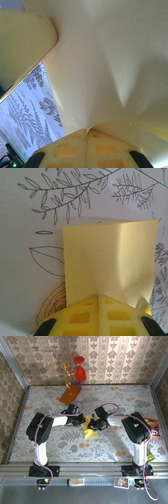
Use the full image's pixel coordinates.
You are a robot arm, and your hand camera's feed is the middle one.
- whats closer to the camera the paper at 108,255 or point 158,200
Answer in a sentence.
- Depth-wise, of the paper at 108,255 and point 158,200, the nearer is the paper at 108,255.
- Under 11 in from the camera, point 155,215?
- yes
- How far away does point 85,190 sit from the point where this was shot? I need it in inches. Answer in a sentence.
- Point 85,190 appears at a camera distance of 2.9 in.
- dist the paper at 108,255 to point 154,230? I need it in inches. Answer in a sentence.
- From the paper at 108,255 to point 154,230 it is 2.3 in.
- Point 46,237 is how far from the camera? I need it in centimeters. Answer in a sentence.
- From the viewpoint of this photo, point 46,237 is 6.6 cm away.
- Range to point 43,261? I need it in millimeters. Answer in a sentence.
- Measured from the camera, point 43,261 is 68 mm away.
